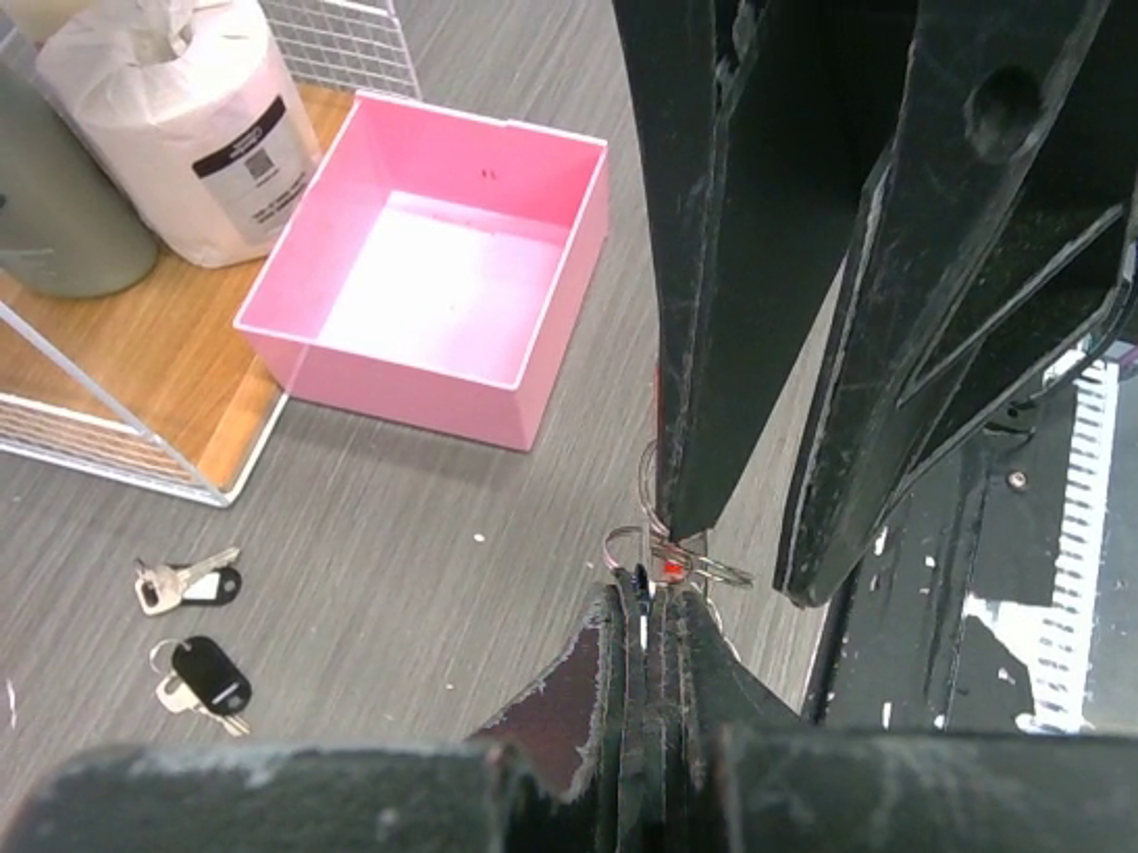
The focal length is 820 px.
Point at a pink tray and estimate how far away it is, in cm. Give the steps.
Location: (419, 292)
Edges: (388, 416), (460, 112)
Size in the image = √((460 − 388)² + (416 − 112)²) = 312 px
True size ≈ 17.8 cm
Distance from the camera = focal length × true size ÷ size in the image = 820 × 17.8 ÷ 312 = 46.8 cm
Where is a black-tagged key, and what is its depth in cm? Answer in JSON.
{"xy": [200, 664], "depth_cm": 40.6}
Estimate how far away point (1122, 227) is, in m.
0.13
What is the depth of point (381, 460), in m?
0.46
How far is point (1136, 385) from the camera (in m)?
0.50
